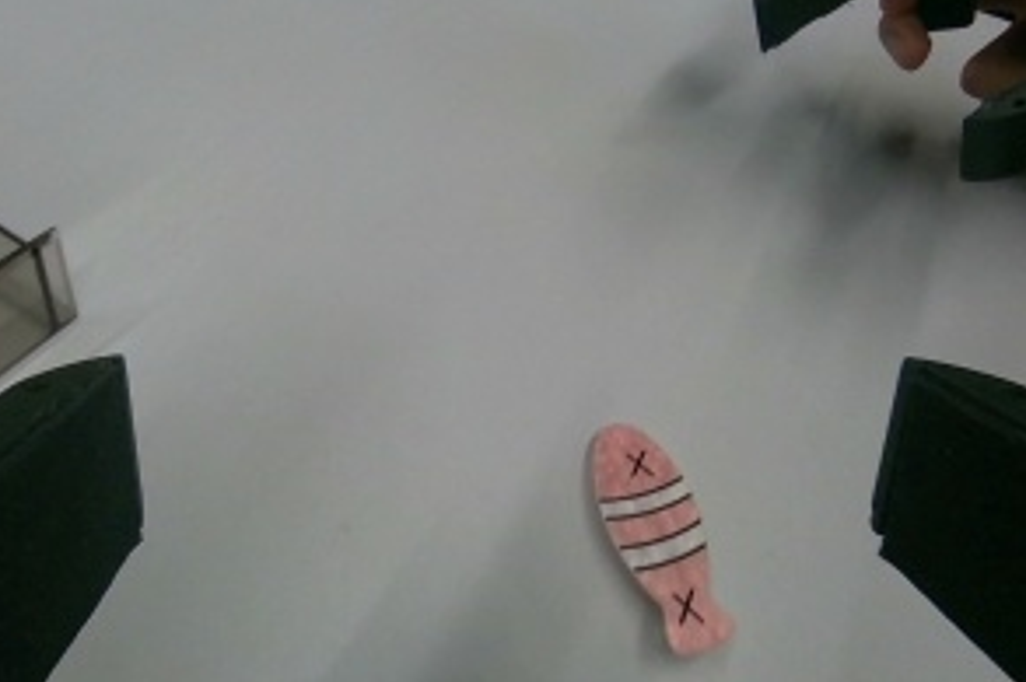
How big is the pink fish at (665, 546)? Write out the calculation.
Real span ≈ 5.6 cm
Edge pixels: (606, 427), (716, 646)
Apparent span = √((716 − 606)² + (646 − 427)²) = 245 px
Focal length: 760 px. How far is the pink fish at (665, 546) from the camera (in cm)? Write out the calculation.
Distance from the camera = focal length × real span ÷ apparent span = 760 × 5.6 ÷ 245 = 17.4 cm
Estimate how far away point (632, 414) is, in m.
0.201
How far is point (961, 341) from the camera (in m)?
0.241
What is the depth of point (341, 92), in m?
0.276
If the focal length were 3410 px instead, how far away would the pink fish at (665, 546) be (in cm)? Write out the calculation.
Distance from the camera = focal length × real span ÷ apparent span = 3410 × 5.6 ÷ 245 = 77.9 cm
